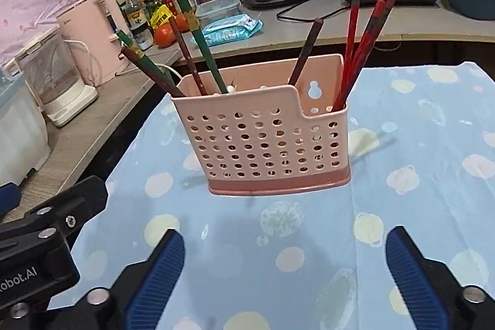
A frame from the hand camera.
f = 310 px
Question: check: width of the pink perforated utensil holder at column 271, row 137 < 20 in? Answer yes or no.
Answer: Yes

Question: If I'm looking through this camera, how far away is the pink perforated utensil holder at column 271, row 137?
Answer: Approximately 12.9 in

